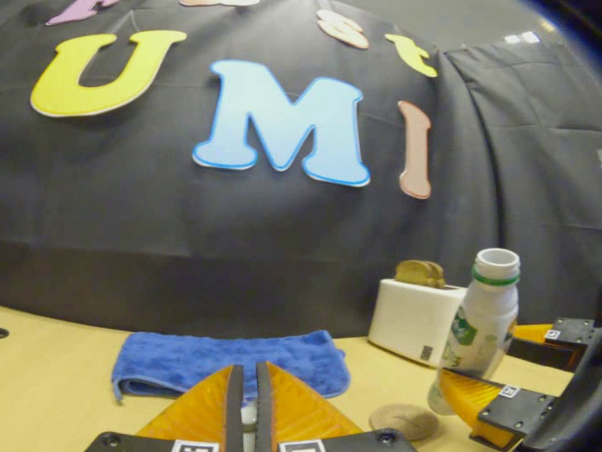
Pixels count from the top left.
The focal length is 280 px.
| depth diff the surface at (178, 378) - the surface at (163, 422) (millimetres) | 215 |
| the surface at (295, 196) distance from viewpoint (millimetres) | 561 |
| closest between the surface at (322, 192) and the surface at (432, 379) | surface at (432, 379) |
| distance from camera to the surface at (330, 220) (millimetres) | 583 |
| line length the surface at (295, 196) to the surface at (158, 47) (millimetres) | 543 |
